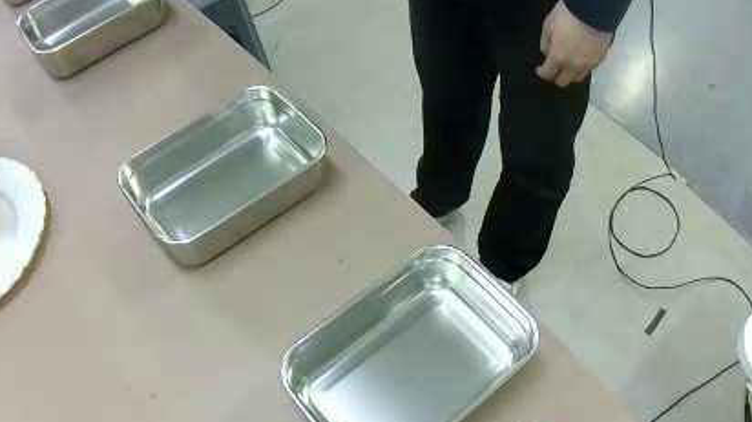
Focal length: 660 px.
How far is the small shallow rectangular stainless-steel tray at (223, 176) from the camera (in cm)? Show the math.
Physical size ≈ 18.7 cm
Edges: (148, 223), (305, 119)
Size in pixels = √((305 - 148)² + (223 - 119)²) = 188 px
Depth = focal length · physical size / size in pixels = 660 · 18.7 / 188 = 65.6 cm
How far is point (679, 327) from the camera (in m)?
1.448
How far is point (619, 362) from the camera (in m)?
1.431
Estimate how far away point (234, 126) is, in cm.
67.2
